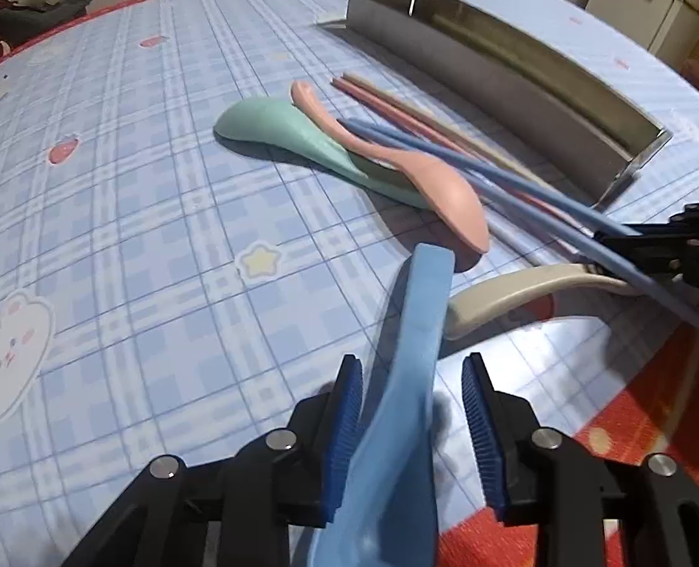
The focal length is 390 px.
distance from the surface at (296, 54) to the surface at (270, 486)? I need it in cm. Answer in JSON.
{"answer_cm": 29.6}
distance from the surface at (206, 302) to the surface at (670, 126)? I need it in cm. Answer in JSON.
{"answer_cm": 45.4}
distance from the surface at (435, 518) to the surface at (237, 285)? I need it in cm. Answer in JSON.
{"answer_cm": 11.3}
what is distance of the surface at (270, 486) to the camera
I need it in cm. Answer in JSON.
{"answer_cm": 6.7}
How far off is the surface at (206, 302) from whoever took this picture? I need it in cm. Answer in JSON.
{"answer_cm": 15.1}
Less than 12 centimeters between the lens and the surface at (296, 54)? Answer in JSON.
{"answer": false}
